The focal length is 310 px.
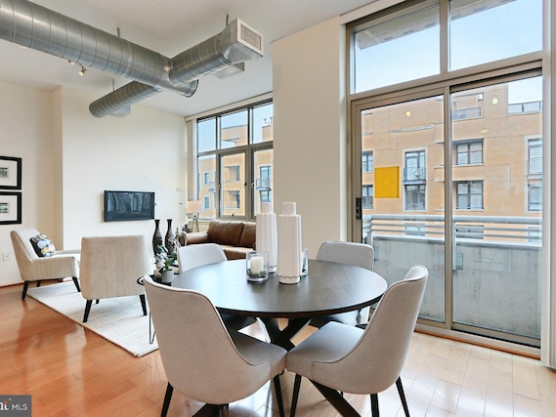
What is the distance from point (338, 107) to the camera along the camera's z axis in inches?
126

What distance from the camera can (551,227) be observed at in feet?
7.23

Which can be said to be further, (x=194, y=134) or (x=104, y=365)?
(x=194, y=134)

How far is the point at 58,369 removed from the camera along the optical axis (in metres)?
2.26

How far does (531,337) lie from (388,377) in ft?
6.38

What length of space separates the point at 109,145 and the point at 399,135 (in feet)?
15.4

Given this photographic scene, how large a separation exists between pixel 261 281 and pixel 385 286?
2.20 ft

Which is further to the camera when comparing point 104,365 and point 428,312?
point 428,312

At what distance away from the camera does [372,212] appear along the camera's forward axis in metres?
3.22

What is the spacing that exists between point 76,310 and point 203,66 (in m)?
3.03

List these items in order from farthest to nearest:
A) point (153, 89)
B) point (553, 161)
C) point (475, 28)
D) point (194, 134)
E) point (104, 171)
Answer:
point (194, 134)
point (104, 171)
point (153, 89)
point (475, 28)
point (553, 161)

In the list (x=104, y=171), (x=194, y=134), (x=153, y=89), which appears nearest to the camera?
(x=153, y=89)

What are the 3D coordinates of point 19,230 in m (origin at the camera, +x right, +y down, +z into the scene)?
(-3.34, 0.29, 4.01)

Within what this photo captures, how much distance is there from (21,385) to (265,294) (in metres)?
1.89

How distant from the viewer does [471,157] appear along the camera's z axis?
2.70m

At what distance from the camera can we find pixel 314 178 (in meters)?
3.38

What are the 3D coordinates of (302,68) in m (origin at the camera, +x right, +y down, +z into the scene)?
(0.27, -1.55, 3.44)

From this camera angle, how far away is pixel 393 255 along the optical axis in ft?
10.3

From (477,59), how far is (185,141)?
5.44m

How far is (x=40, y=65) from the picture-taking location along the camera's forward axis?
4.09m

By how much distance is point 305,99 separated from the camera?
3.44 m

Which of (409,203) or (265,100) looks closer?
(409,203)

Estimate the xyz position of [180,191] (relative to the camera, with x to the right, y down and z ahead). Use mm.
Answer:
(-2052, -350, 6533)
